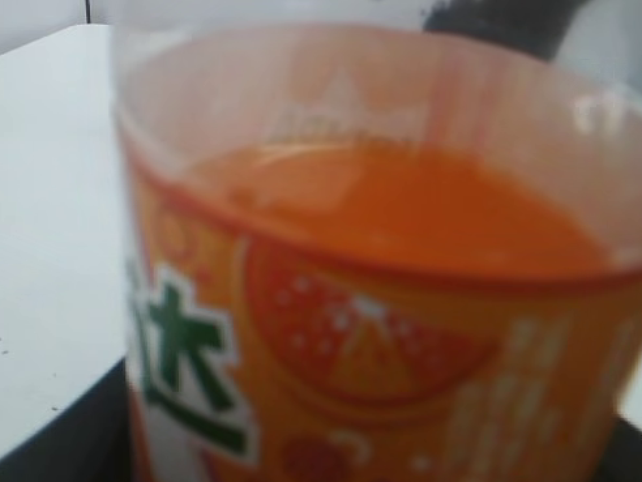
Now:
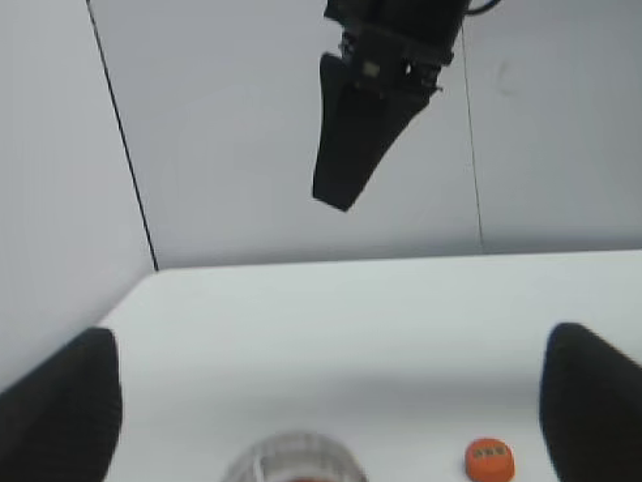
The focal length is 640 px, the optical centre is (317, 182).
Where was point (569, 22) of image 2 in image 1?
out of view
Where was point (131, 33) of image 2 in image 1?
out of view
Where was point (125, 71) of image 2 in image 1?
out of view
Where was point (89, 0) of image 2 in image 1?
out of view
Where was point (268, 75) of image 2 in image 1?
out of view
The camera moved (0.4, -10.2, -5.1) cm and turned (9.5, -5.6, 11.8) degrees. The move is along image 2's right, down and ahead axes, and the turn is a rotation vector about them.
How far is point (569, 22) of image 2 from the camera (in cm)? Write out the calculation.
Match in image 1: out of view, so can't triangulate
Depth by eye ≈ 63.6 cm
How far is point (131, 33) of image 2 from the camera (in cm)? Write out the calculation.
Match in image 1: out of view, so can't triangulate
Depth by eye ≈ 72.0 cm
